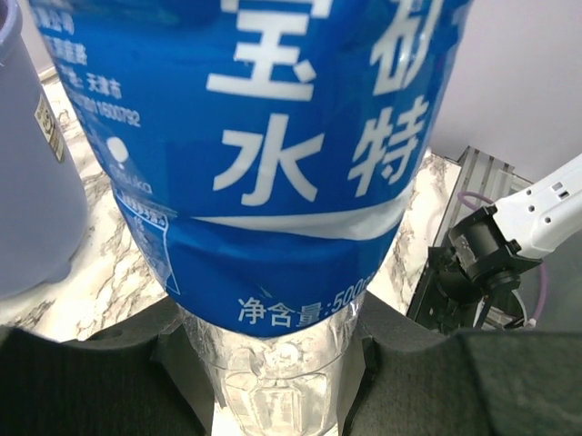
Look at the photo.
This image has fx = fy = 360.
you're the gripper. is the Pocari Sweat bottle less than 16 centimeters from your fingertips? yes
